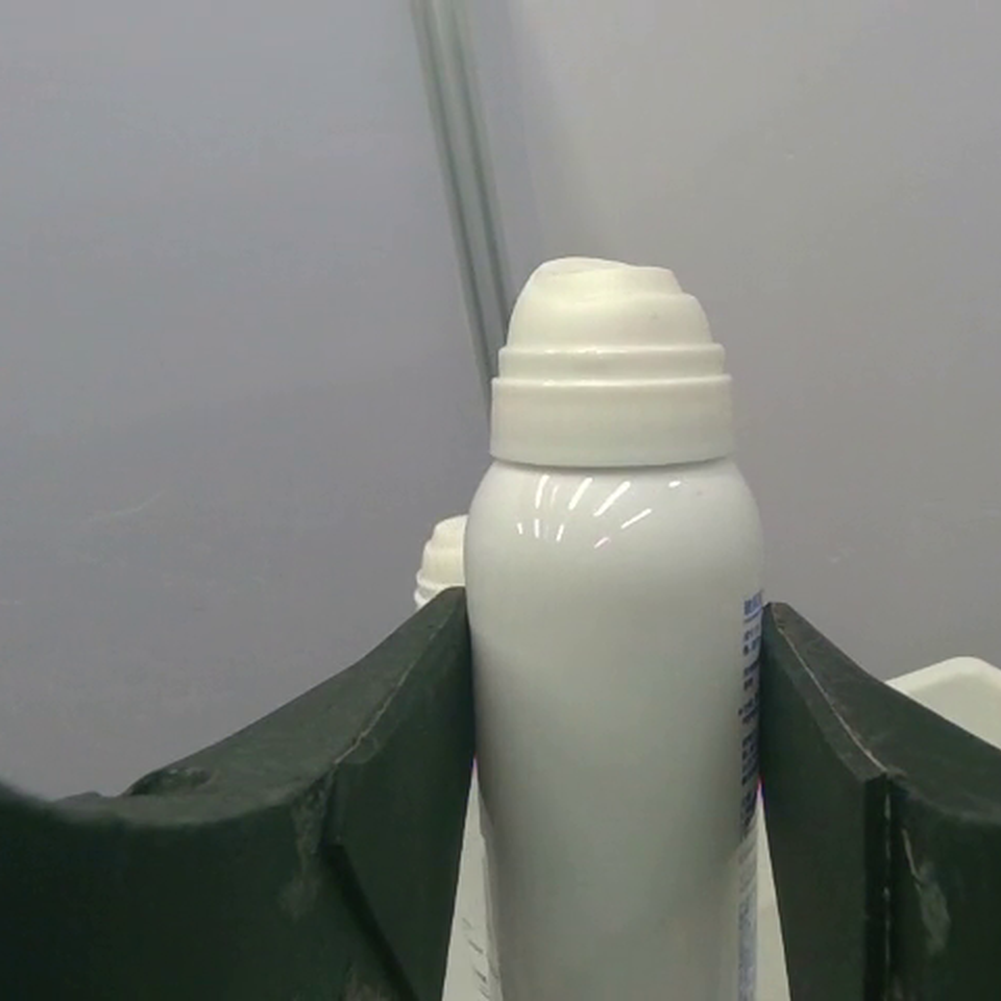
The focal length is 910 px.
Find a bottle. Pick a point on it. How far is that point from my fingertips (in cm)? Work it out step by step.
Where the fingertips would meet: pixel (615, 621), depth ≈ 14.9 cm
Bottle: pixel (609, 522), depth ≈ 11.2 cm
Ahead = object depth - fingertip depth = 11.2 - 14.9 = -3.7 cm
Right of the fingertips ≈ 0.0 cm
Down from the fingertips ≈ -1.7 cm
Total distance = √(ahead² + right² + down²) = √((-3.7)² + 0.0² + (-1.7)²) = 4.1 cm
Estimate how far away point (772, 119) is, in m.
0.54
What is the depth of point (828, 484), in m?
0.59
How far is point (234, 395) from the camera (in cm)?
61.0
